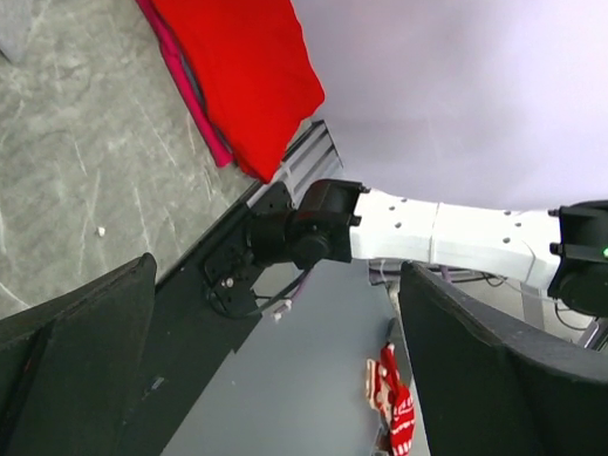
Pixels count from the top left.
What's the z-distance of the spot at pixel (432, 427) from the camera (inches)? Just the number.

4.5

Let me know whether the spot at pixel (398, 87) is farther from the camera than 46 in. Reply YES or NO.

NO

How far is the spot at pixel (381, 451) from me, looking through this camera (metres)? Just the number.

0.795

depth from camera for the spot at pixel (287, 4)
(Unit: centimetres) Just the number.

59.0

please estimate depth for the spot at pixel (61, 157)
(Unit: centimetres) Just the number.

37.4

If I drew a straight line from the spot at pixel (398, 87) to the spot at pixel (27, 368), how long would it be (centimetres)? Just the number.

68.7

